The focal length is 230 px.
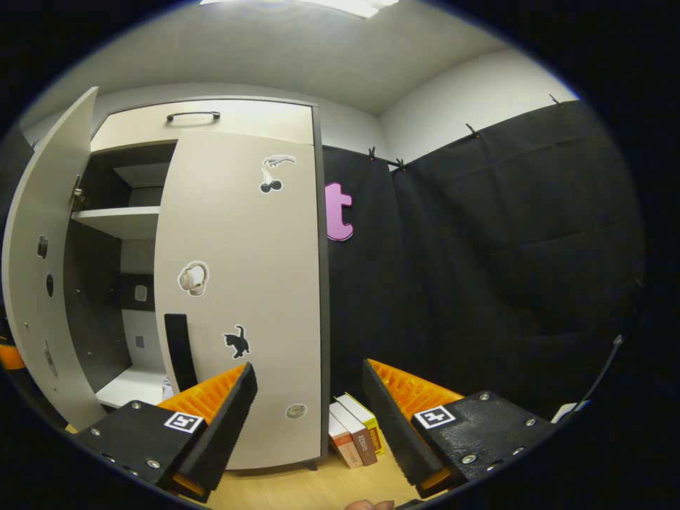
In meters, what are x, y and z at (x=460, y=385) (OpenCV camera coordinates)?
(0.604, 0.676, 0.788)

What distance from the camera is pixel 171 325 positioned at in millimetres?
187

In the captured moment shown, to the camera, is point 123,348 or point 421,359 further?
point 421,359

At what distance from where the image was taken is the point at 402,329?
1.06 metres

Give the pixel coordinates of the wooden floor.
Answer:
(303,489)

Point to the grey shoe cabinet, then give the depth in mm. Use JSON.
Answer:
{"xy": [246, 120], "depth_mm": 383}

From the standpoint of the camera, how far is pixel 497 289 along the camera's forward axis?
2.625 ft

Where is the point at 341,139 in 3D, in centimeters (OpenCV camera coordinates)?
(5.3, -126.7, 194.7)

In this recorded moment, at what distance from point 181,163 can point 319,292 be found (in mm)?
322

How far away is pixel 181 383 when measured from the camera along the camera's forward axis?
7.01 inches

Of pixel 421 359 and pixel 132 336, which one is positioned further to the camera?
pixel 421 359

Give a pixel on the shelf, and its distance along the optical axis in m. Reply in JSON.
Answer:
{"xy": [115, 219], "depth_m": 0.289}

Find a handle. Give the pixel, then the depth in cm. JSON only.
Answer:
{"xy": [193, 115], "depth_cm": 33.0}

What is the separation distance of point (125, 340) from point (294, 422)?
583 millimetres

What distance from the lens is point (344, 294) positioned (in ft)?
3.06

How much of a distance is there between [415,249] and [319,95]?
86.99 inches

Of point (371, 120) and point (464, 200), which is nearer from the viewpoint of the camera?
point (464, 200)

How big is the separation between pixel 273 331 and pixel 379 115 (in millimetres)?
2895

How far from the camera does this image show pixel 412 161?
4.132 feet

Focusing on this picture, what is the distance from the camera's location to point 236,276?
0.929ft

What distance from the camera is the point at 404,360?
3.402 ft
